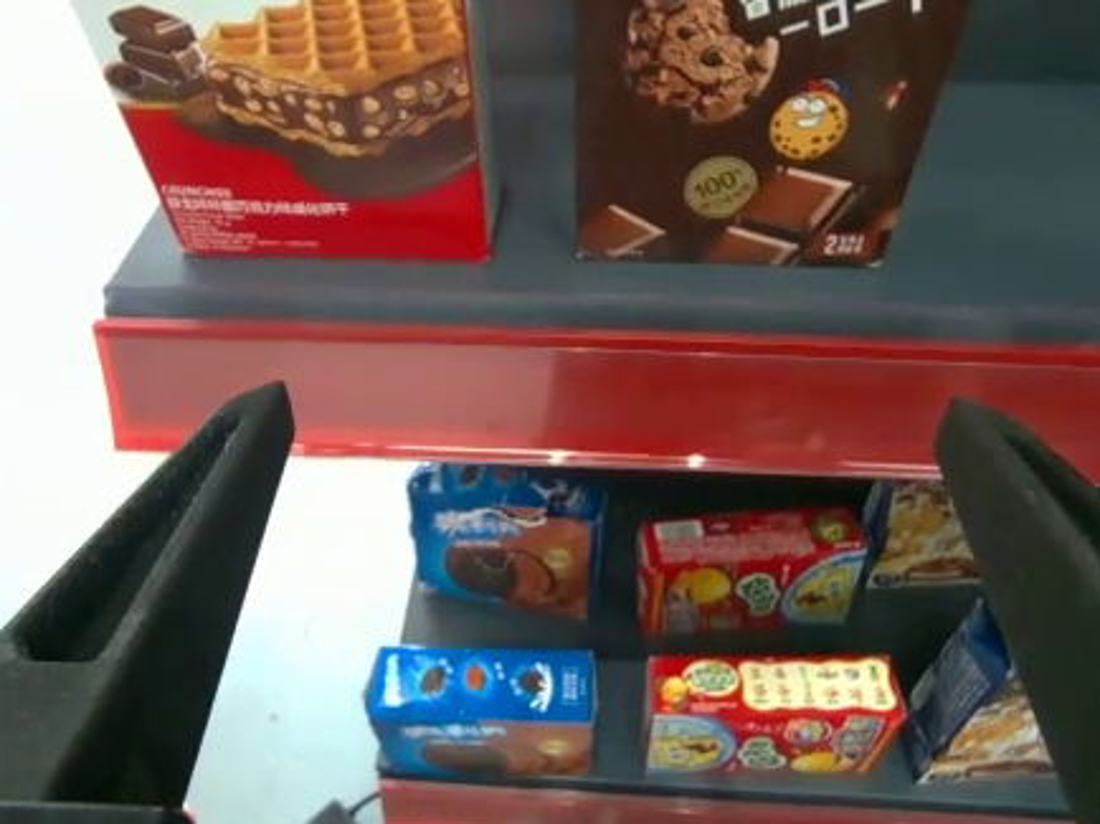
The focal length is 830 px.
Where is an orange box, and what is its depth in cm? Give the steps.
Location: (754, 713)
Opposite edges: (650, 714), (903, 714)
Apparent size = 903 − 650 = 253 px
Actual size ≈ 15.1 cm
Depth = focal length × actual size ÷ apparent size = 830 × 15.1 ÷ 253 = 49.5 cm
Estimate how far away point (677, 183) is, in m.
0.233
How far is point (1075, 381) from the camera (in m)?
0.235
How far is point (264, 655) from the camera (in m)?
1.188
